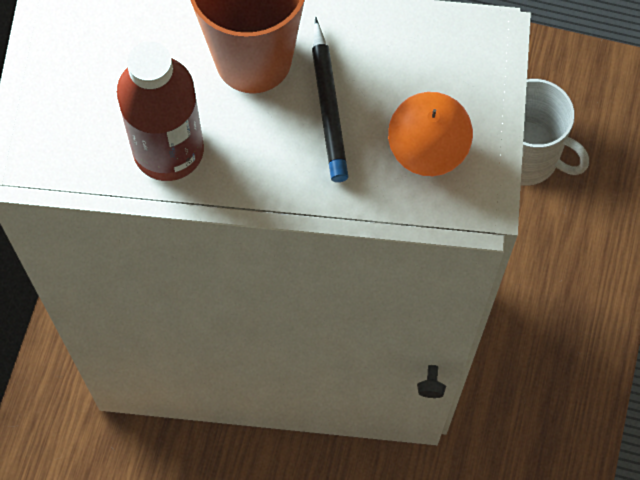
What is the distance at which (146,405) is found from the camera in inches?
64.09

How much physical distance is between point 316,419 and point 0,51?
0.759 meters

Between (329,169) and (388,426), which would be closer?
(329,169)

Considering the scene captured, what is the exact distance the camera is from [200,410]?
5.327 feet

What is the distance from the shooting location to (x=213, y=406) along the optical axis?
160.1 cm

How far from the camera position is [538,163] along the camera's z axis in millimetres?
1724

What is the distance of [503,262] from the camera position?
1146 millimetres

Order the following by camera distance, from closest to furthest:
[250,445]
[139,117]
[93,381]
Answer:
[139,117] < [93,381] < [250,445]

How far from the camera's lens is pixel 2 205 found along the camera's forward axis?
1.104 metres

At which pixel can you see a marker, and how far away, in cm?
(329, 107), 111.4 cm

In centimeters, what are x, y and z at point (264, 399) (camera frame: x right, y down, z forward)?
(-6.0, 17.1, 155.1)

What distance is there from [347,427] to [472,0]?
141.3 centimetres

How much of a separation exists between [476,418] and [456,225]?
625mm

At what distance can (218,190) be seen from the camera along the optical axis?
110.3 cm

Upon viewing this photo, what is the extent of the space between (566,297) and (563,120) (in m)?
0.213

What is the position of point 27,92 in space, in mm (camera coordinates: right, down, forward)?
(-229, -116, 1133)

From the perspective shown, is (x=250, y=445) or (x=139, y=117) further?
(x=250, y=445)

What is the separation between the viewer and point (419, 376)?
1411 mm
